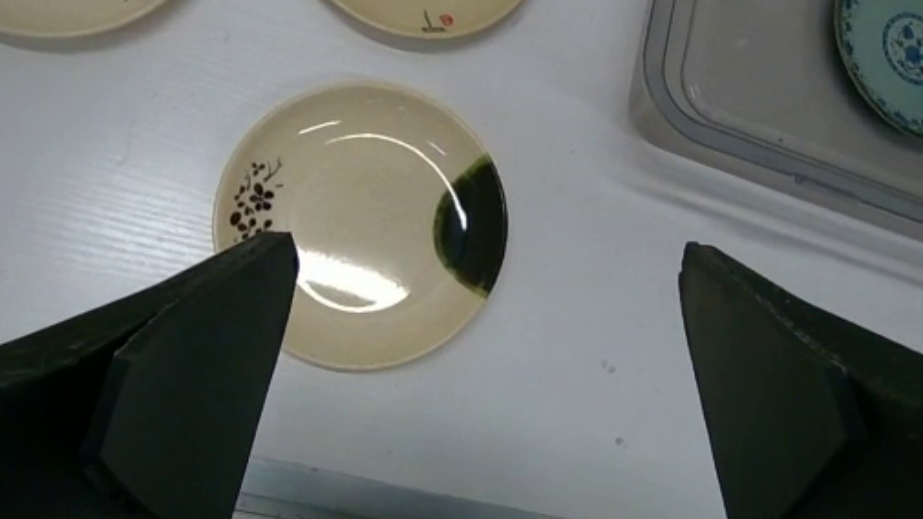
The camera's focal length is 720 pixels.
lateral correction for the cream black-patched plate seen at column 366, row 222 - Left
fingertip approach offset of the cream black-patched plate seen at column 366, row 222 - 0.145 m
